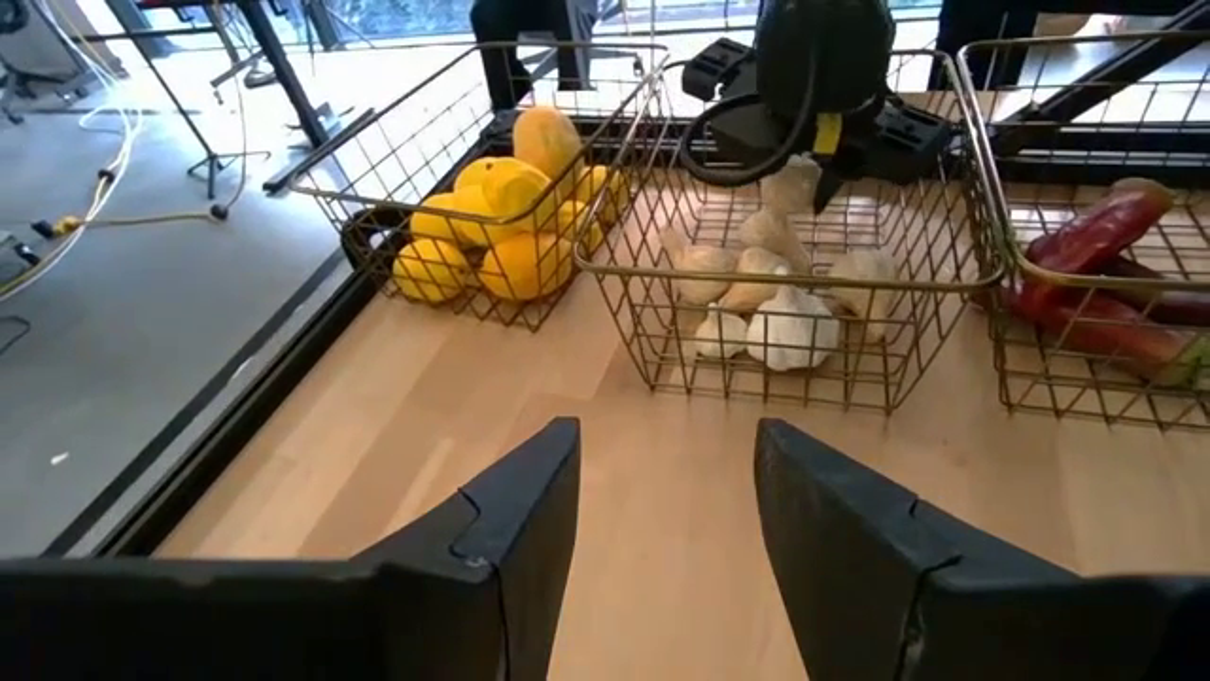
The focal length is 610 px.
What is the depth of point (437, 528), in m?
0.068
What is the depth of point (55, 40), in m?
3.689
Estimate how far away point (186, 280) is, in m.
2.322
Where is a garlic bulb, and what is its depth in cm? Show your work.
Position in the image: (779, 350)
Opposite edges: (764, 360), (821, 303)
Span in the image = √((821 - 764)² + (360 - 303)²) = 81 px
Actual span ≈ 5.4 cm
Distance = focal length × actual span / span in the image = 610 × 5.4 / 81 = 40.7 cm
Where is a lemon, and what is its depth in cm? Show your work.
Position in the image: (430, 267)
Opposite edges: (394, 270), (469, 270)
Span in the image = 469 - 394 = 75 px
Actual span ≈ 6.4 cm
Distance = focal length × actual span / span in the image = 610 × 6.4 / 75 = 52.1 cm
